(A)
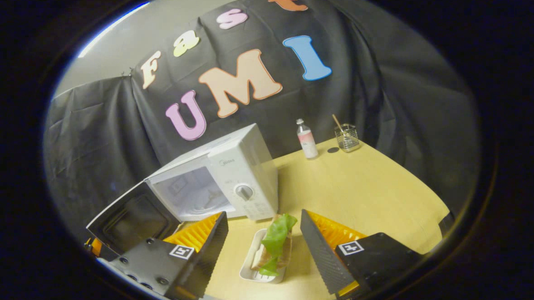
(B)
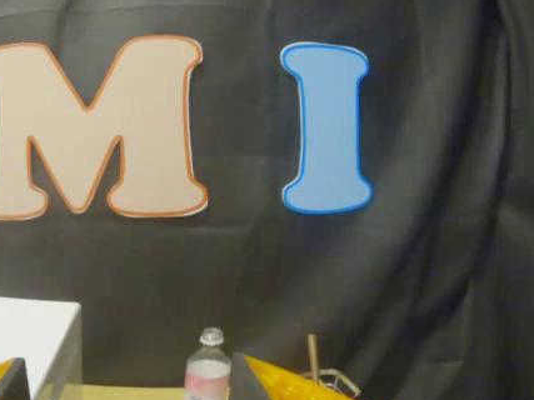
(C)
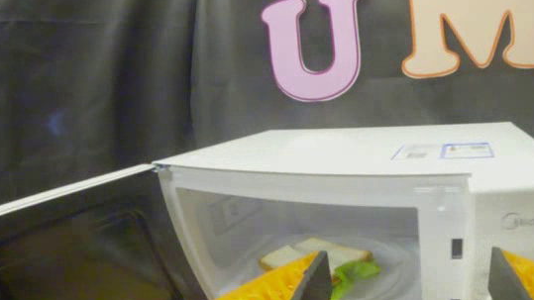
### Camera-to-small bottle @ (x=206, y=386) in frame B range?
approx. 18.7 inches

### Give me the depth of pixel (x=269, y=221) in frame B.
approx. 23.8 inches

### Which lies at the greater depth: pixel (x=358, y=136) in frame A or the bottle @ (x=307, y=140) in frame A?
pixel (x=358, y=136) in frame A

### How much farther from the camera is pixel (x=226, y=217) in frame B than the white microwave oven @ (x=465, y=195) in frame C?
15.8 inches

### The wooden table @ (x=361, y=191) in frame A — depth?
approx. 12.1 inches

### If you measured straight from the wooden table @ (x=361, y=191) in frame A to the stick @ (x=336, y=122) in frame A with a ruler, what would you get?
approx. 14.5 inches

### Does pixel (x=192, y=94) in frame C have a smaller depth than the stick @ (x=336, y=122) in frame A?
no

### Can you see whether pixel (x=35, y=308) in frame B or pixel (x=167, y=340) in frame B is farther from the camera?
pixel (x=167, y=340) in frame B

